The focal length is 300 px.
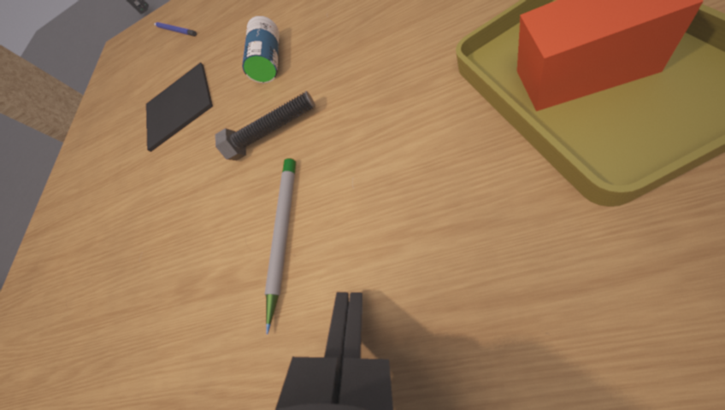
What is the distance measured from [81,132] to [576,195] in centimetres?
60.6

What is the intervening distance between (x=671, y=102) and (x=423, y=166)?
132 mm

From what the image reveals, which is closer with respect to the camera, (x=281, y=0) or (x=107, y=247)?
(x=107, y=247)

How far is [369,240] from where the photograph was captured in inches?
7.79

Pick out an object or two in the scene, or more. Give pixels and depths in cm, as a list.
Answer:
- battery [261,49]: 29.0 cm
- tile [177,107]: 35.8 cm
- bolt [261,127]: 26.2 cm
- pen [279,240]: 21.5 cm
- block [597,44]: 14.8 cm
- tray [613,117]: 16.8 cm

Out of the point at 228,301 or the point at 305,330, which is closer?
the point at 305,330

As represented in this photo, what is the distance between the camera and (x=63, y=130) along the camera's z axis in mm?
1243

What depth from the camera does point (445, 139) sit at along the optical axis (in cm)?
20.7

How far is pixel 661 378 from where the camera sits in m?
0.12

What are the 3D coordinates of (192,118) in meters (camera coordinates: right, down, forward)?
(-0.188, -0.096, 0.338)

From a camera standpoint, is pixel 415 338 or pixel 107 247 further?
pixel 107 247

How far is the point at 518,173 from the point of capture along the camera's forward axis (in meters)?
0.18

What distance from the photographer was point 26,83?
3.852 feet

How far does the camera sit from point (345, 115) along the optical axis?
0.25 metres

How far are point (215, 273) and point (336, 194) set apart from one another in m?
0.11

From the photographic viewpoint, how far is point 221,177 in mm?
282

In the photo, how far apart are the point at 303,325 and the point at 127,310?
0.17 meters

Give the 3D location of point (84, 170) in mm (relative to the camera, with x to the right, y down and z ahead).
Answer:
(-360, -45, 394)
